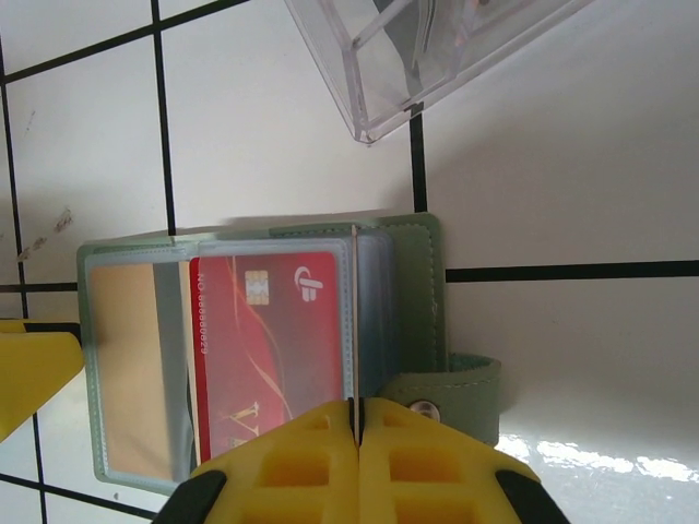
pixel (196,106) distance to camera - 161 mm
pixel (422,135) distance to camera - 129 mm
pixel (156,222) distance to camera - 173 mm
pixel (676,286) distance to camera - 106 mm
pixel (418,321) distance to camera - 129 mm
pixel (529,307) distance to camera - 120 mm
